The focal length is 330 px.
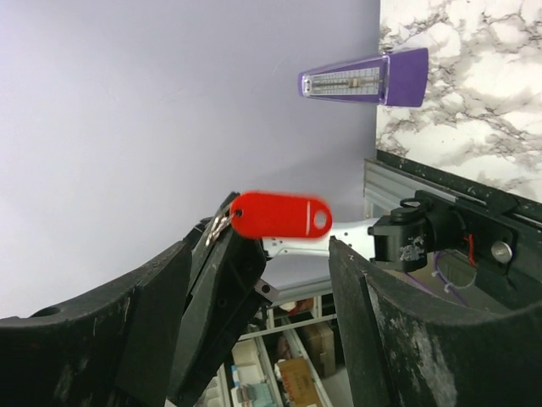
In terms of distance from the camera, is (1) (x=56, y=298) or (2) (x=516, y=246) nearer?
(2) (x=516, y=246)

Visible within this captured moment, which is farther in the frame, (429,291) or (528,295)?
(429,291)

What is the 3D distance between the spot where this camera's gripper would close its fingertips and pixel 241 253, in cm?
6.7

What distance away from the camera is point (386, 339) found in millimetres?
75

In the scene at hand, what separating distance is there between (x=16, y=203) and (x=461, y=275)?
0.796 meters

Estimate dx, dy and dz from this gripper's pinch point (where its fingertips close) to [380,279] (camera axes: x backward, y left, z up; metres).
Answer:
(0.053, -0.037, -0.002)

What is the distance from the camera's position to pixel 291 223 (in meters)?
0.161

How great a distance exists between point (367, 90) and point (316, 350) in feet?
8.256

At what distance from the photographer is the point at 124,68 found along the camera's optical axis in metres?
0.586

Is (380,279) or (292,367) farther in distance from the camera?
(292,367)

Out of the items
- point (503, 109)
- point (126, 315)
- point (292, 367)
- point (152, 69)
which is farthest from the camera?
point (292, 367)

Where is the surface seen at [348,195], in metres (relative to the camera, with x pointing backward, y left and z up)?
(-0.799, -0.180, 0.024)

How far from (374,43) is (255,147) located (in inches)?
12.91

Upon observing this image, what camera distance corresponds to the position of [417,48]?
530 mm

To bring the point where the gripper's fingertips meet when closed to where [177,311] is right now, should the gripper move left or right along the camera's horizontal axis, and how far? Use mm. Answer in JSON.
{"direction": "left", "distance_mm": 30}

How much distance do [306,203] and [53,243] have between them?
2.223ft

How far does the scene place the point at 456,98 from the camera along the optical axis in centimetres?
48.9

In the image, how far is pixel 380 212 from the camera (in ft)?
2.469

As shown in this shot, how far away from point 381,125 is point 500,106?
0.923 ft

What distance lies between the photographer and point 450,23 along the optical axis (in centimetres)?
47.6

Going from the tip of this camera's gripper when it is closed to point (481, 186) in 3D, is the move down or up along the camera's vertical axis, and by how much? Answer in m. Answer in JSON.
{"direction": "up", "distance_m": 0.046}

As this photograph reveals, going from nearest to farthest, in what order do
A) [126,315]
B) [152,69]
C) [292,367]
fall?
1. [126,315]
2. [152,69]
3. [292,367]

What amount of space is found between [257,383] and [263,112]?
2.107 meters

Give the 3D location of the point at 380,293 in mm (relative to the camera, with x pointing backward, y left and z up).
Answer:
(-86, -28, -23)

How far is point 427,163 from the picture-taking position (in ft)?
1.883

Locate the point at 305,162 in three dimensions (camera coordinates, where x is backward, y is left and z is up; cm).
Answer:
(-73.9, -7.1, 9.5)

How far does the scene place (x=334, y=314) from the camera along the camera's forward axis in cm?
269.6
